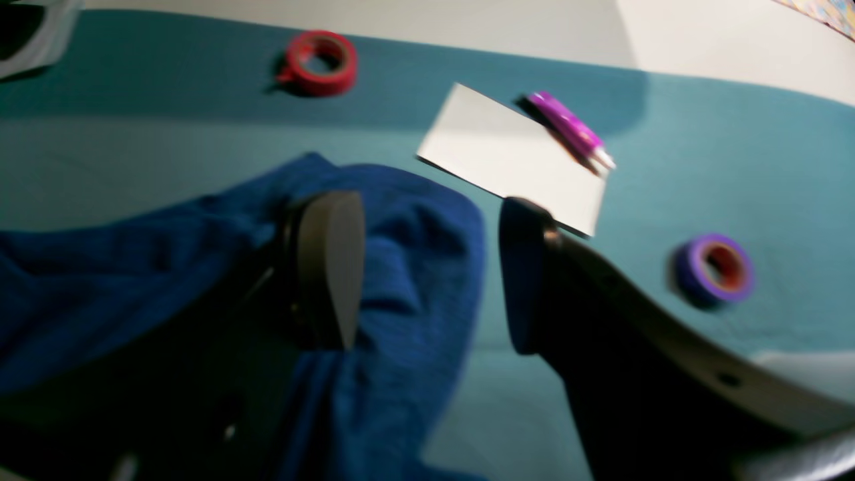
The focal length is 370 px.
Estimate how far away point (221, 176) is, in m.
0.224
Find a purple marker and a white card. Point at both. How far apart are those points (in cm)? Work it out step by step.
Purple marker: at (568, 129), depth: about 27.3 cm
White card: at (511, 168), depth: about 26.2 cm
Gap across the image: about 5.5 cm
Depth gap = 27.3 - 26.2 = 1.1 cm
Distance = sqrt(gap across the image^2 + depth gap^2) = sqrt(5.5^2 + 1.1^2) = 5.6 cm
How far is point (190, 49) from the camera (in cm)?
24.9
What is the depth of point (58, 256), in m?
0.195
